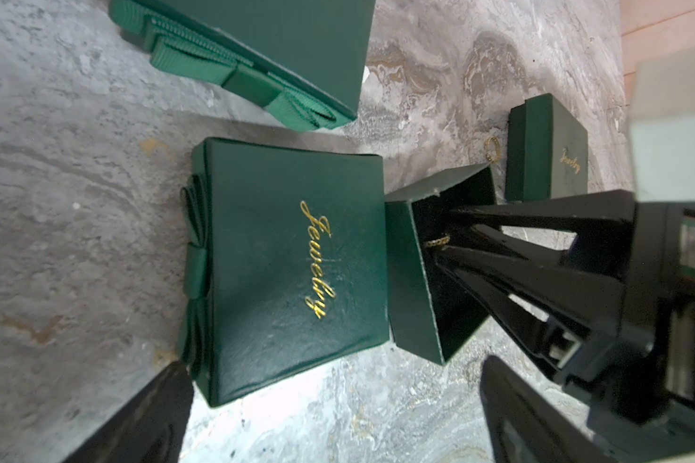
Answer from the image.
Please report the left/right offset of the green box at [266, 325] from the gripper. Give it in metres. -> 0.025 metres left
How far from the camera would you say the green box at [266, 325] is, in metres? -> around 0.113 metres
